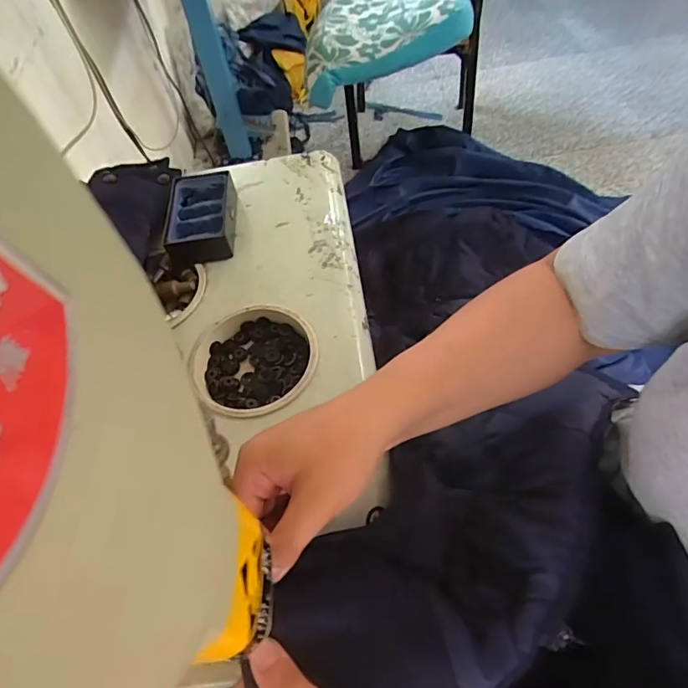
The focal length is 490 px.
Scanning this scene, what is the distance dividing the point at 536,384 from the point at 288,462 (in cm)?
19.3

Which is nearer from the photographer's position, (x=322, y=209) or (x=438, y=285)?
(x=322, y=209)

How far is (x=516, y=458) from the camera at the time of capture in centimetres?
36.3

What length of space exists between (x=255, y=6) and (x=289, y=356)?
1923 millimetres

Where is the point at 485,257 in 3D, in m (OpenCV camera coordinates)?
(0.364, -0.222, 1.262)

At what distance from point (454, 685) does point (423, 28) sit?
1.376 meters

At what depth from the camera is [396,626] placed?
252 millimetres

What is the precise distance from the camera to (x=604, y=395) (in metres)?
0.459

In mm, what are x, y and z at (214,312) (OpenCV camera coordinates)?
(-114, -28, 434)

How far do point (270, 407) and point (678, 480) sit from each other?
26.2cm

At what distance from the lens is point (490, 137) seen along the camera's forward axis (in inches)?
68.05

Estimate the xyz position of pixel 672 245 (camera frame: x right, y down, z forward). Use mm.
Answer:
(179, -54, 269)

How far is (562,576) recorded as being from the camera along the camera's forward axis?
0.275m

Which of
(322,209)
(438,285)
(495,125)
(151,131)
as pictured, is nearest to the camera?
(322,209)

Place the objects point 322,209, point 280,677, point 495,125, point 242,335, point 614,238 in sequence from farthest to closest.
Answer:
point 495,125 → point 322,209 → point 242,335 → point 614,238 → point 280,677

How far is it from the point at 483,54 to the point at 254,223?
6.277ft

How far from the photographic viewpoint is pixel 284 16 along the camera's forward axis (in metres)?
1.882

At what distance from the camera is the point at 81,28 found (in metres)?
1.209

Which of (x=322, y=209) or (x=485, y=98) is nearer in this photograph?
(x=322, y=209)

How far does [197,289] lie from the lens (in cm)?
46.0

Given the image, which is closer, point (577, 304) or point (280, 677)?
point (280, 677)

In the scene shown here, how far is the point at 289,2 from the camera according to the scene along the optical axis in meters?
1.919

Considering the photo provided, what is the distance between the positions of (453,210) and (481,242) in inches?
9.54
